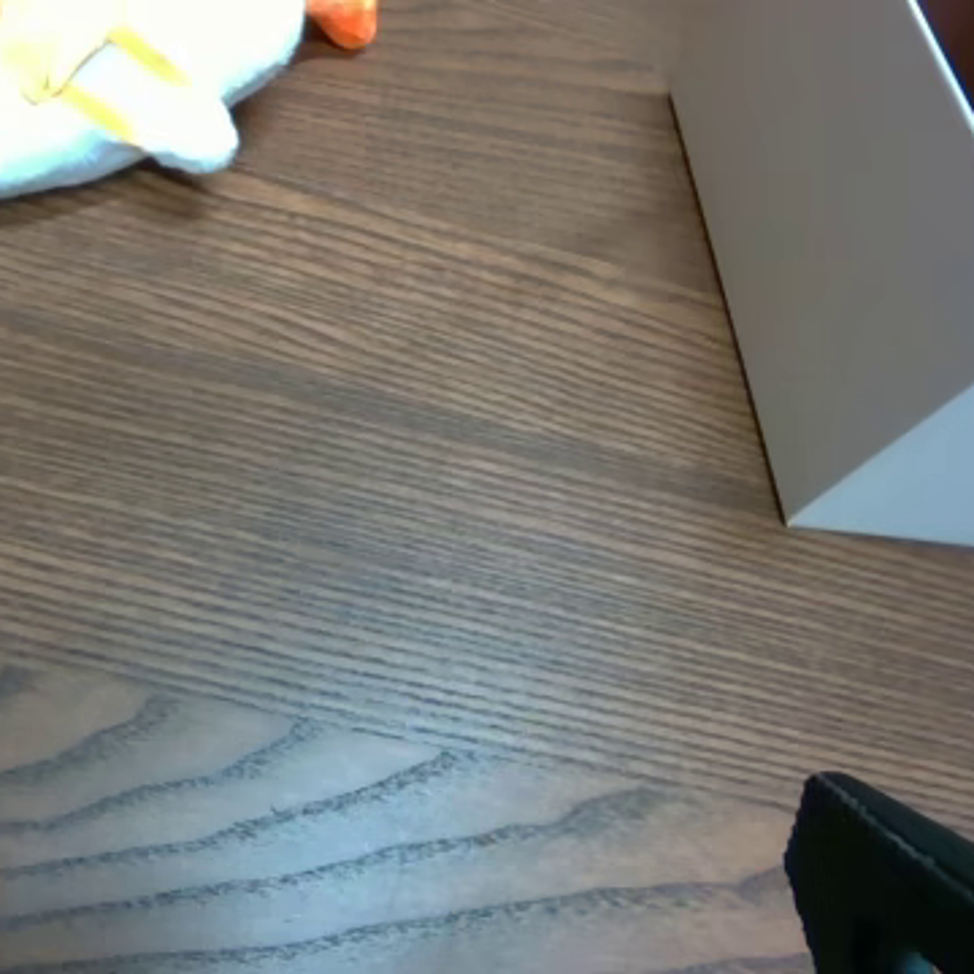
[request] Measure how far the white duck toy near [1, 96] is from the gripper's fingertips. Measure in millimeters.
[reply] 197
